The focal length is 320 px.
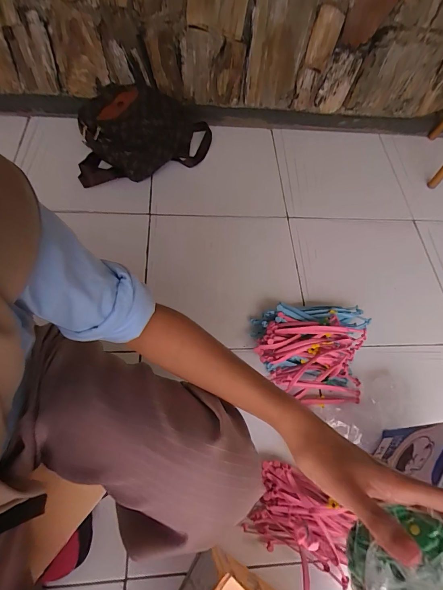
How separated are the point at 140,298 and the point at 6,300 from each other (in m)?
0.132

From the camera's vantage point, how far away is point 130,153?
2.754 feet

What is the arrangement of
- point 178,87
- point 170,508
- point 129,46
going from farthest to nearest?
point 178,87 > point 129,46 > point 170,508

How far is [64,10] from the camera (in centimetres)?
77.3

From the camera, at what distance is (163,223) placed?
87.3 cm

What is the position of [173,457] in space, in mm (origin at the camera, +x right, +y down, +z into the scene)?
(-40, 137, 269)

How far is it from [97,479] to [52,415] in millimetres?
107

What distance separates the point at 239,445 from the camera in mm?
290

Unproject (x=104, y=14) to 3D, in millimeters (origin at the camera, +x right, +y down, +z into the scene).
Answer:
(-290, -699, 797)

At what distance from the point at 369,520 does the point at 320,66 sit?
42.23 inches

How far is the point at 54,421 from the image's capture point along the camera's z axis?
1.233 ft

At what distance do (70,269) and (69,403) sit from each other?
7.19 inches

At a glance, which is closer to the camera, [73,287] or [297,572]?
[73,287]

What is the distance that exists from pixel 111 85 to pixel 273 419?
1.040 meters

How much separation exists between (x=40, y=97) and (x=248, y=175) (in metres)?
0.646

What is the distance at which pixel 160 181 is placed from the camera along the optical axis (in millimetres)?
938

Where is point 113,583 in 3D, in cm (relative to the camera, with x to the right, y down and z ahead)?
(-17.8, 47.9, 53.0)

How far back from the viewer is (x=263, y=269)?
84.9 centimetres

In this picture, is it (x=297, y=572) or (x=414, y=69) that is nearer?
(x=297, y=572)

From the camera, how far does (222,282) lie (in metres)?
0.864

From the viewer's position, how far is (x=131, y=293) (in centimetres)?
31.5

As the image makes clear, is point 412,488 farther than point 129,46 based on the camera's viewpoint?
No

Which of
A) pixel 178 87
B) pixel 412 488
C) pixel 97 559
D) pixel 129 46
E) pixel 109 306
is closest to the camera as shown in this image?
pixel 412 488
